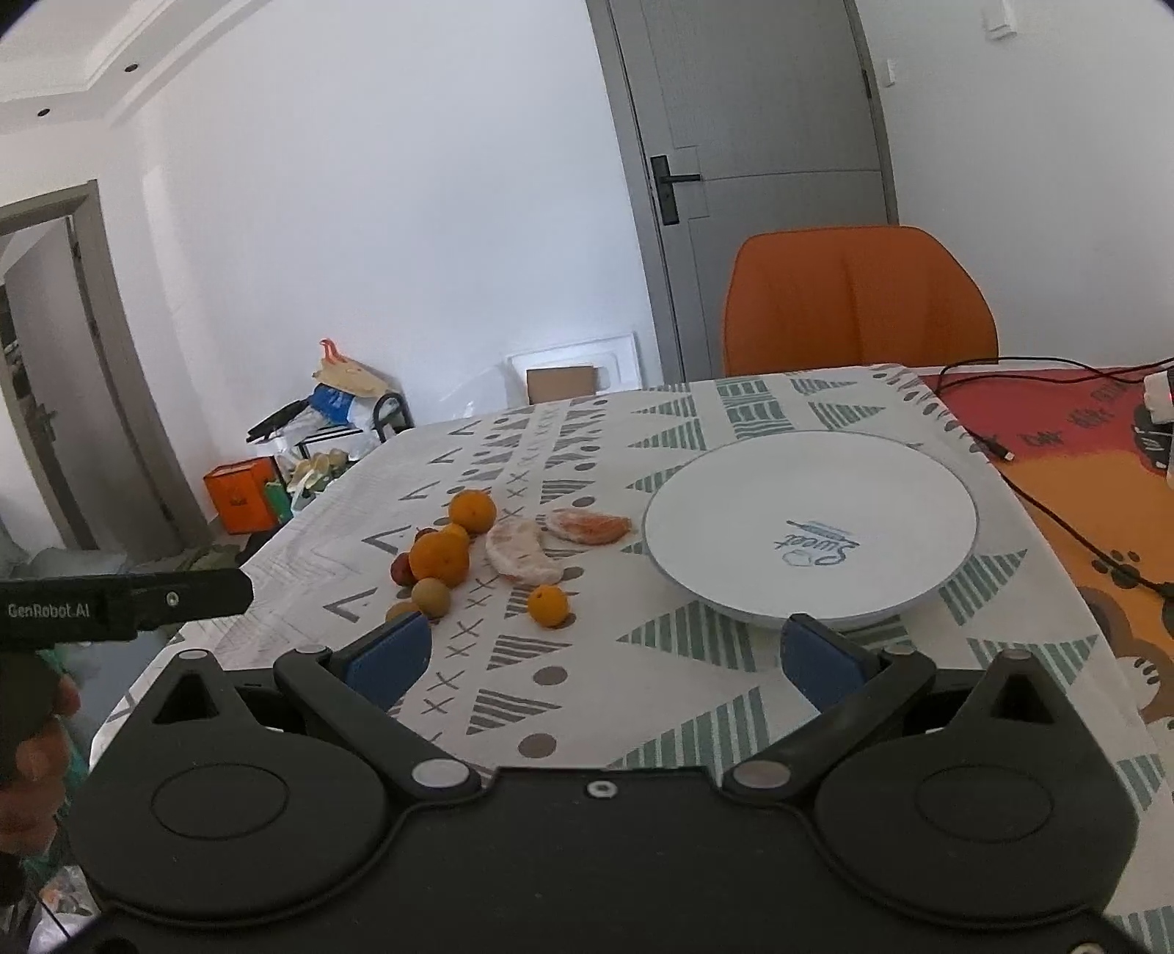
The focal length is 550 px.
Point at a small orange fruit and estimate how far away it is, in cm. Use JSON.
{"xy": [438, 555], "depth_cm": 37.2}
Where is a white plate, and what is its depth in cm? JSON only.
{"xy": [841, 528], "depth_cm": 34.2}
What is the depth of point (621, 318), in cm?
183.0
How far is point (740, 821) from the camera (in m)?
0.05
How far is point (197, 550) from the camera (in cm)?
230.2
